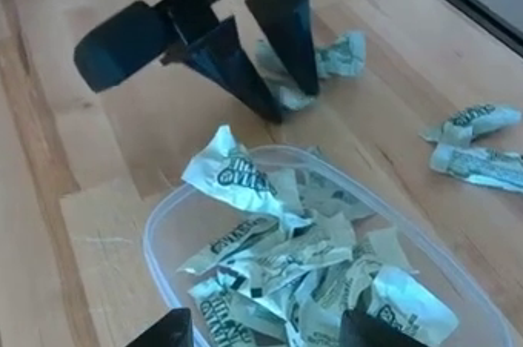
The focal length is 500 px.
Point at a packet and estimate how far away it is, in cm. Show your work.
Position in the image: (476, 122)
Edge pixels: (434, 142), (509, 107)
Span in the image = √((509 − 434)² + (142 − 107)²) = 83 px
Real span ≈ 4.8 cm
Depth = focal length × real span ÷ span in the image = 500 × 4.8 ÷ 83 = 28.9 cm
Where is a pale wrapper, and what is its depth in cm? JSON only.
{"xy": [486, 168], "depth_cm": 26.7}
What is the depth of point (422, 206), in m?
0.27
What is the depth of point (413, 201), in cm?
26.9
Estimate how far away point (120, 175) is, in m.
0.29
